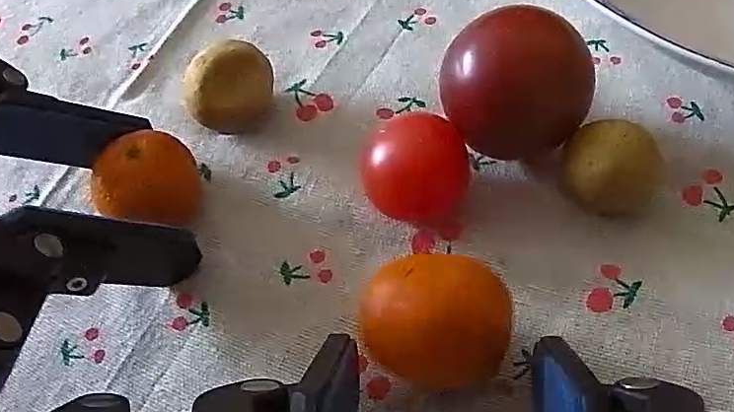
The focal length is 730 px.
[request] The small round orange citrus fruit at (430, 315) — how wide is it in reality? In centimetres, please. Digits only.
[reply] 3.1
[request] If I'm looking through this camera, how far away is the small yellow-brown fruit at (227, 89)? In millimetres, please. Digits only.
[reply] 207
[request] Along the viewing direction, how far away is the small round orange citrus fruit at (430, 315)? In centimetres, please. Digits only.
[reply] 14.1
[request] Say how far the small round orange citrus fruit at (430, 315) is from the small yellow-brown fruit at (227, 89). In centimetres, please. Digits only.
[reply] 10.5
